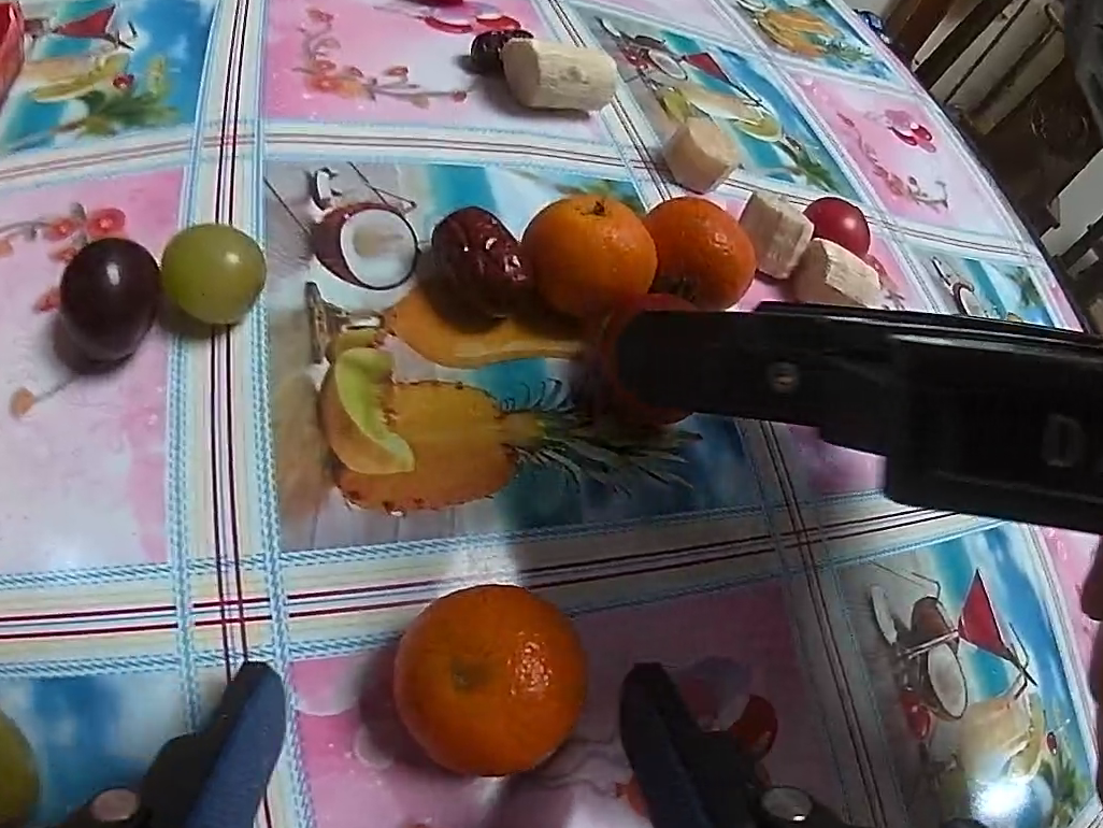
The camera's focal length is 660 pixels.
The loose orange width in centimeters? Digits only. 3.5
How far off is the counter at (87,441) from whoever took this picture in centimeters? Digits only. 13.5
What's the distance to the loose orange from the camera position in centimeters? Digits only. 10.7
